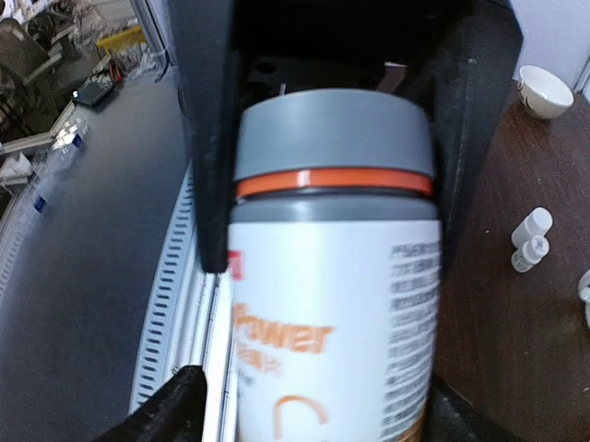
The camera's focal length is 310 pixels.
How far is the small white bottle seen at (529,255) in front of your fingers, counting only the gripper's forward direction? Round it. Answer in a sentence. Along the gripper's pointing direction, the small white bottle seen at (529,255) lies ahead of the fingertips by 19 cm.
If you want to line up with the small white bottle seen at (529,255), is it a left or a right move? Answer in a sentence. In the photo, the small white bottle seen at (529,255) is found to the right of the gripper.
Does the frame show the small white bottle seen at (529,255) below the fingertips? No.
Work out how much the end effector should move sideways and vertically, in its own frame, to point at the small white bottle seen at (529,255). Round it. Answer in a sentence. The sideways and vertical offset from the gripper's axis to the small white bottle seen at (529,255) is 26 cm to the right and 7 cm down.
